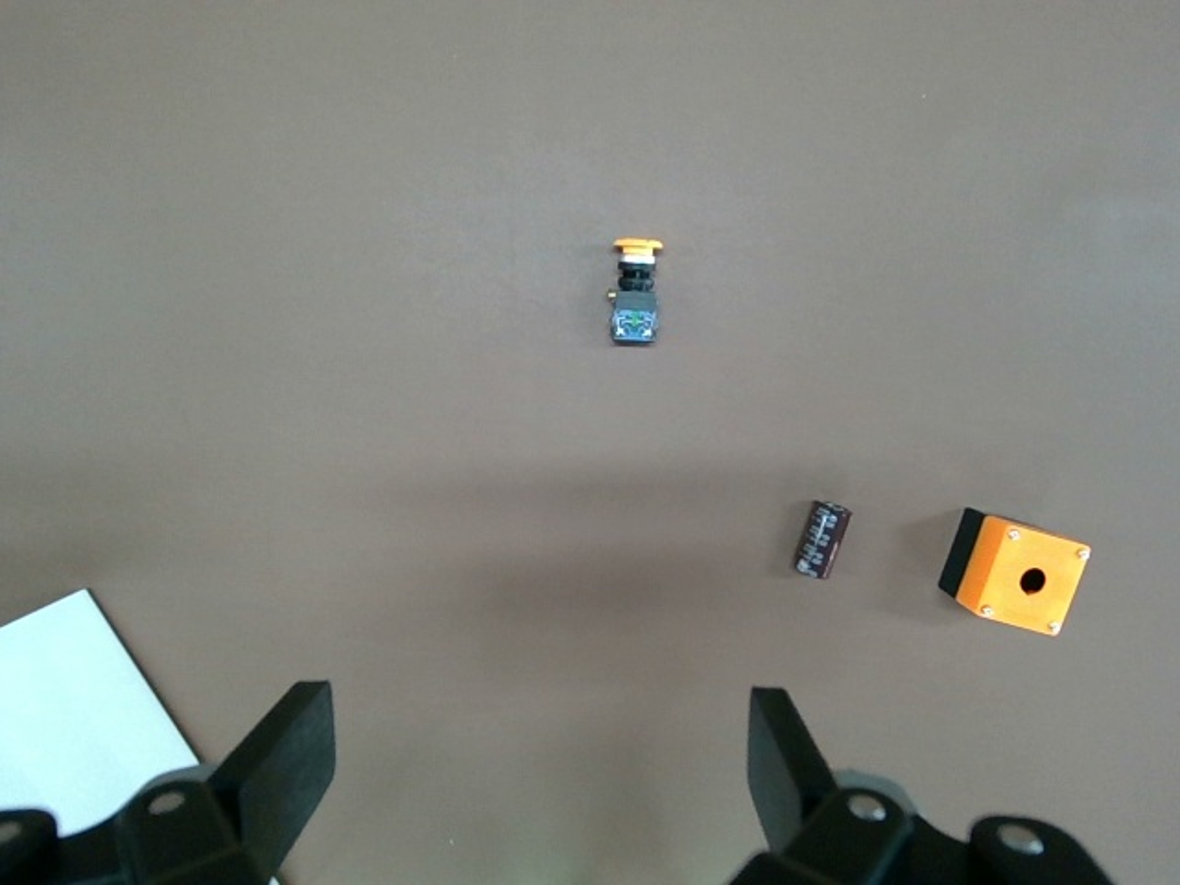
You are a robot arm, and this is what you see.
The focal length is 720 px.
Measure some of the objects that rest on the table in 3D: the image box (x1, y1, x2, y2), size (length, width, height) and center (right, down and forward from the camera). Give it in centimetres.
- yellow push button switch: [938, 509, 1090, 636]; [8.7, 8.0, 5.1]; [35.1, 10.5, 59.3] cm
- black cylindrical capacitor: [796, 502, 852, 579]; [6.2, 2.7, 3.0]; [19.3, 8.0, 59.8] cm

